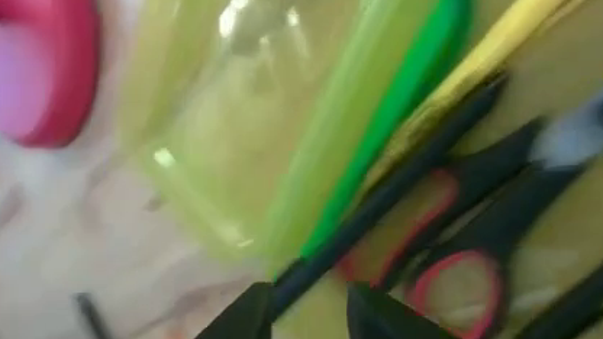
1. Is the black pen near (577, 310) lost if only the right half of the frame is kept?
no
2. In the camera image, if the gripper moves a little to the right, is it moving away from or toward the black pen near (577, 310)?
toward
